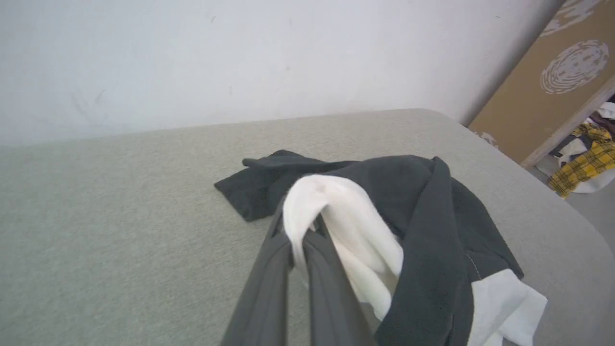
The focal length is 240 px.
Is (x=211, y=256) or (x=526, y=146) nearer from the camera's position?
(x=211, y=256)

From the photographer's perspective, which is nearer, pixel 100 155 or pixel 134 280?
pixel 134 280

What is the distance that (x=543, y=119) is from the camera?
30.10 inches

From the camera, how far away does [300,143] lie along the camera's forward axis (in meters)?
0.367

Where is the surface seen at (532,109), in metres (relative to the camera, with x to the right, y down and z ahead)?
(0.800, -0.205, 0.794)

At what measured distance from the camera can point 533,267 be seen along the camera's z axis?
28.1 cm

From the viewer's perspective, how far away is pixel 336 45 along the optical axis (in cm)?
53.0

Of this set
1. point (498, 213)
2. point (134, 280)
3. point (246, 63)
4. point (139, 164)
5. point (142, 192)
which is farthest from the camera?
point (246, 63)

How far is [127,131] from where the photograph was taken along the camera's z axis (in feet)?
1.553

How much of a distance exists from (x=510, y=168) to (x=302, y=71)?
1.570ft

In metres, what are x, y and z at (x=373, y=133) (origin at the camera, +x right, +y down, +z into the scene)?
(0.126, -0.062, 0.436)

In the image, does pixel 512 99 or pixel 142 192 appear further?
pixel 512 99

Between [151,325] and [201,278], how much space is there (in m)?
0.044

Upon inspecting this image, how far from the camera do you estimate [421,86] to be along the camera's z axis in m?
0.764

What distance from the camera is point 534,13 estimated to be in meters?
0.737

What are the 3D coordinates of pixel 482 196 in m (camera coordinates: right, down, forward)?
(0.278, 0.045, 0.363)

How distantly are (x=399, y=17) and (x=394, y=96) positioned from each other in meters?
0.249

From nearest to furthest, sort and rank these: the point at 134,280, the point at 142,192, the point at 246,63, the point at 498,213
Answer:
1. the point at 134,280
2. the point at 142,192
3. the point at 498,213
4. the point at 246,63

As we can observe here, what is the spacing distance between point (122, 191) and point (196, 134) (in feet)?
0.415

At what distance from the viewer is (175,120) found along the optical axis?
50.0cm

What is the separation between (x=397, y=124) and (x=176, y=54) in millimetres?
444

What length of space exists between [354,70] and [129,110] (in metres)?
0.510

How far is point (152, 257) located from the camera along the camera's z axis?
200 millimetres
